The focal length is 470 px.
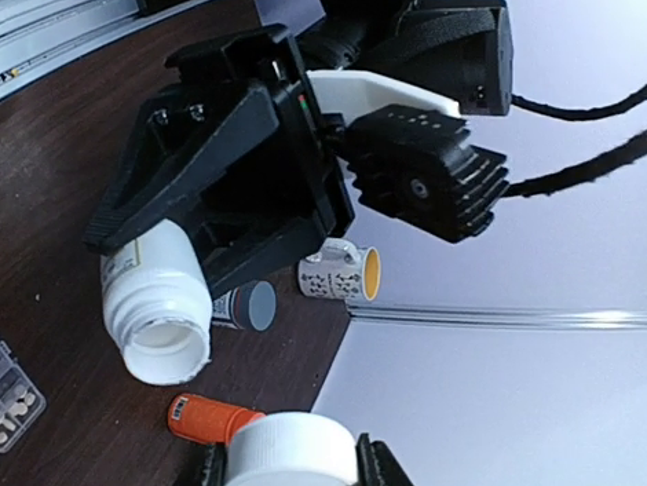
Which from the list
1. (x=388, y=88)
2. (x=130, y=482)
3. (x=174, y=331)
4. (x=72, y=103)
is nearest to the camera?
(x=174, y=331)

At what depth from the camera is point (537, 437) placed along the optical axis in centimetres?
72.4

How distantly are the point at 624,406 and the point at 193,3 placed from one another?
95.7 centimetres

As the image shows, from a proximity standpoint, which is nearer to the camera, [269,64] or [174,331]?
[174,331]

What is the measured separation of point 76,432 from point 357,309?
75.9cm

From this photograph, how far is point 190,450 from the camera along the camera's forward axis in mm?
527

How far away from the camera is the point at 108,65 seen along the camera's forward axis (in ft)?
1.310

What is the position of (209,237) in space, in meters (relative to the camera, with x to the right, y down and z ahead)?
(-0.051, -0.002, 0.206)

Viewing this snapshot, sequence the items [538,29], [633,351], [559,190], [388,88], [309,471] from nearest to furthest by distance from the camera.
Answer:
[309,471] → [388,88] → [538,29] → [559,190] → [633,351]

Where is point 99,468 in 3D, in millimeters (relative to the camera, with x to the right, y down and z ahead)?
(-218, 231, 395)

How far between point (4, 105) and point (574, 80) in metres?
0.726

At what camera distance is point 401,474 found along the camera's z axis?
80 millimetres

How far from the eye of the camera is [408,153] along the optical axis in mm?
136

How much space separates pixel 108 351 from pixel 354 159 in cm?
36.2

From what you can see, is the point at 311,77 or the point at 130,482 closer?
the point at 311,77

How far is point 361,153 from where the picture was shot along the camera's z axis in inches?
6.11

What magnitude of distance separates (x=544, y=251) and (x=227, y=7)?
27.20 inches

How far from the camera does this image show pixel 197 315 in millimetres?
125

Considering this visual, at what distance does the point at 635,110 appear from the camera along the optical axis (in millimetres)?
602

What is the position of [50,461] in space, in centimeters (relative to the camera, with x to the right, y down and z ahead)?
(-24.2, 20.4, 34.2)

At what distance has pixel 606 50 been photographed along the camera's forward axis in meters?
0.567

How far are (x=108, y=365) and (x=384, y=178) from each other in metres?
0.374

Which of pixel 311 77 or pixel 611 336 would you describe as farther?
pixel 611 336
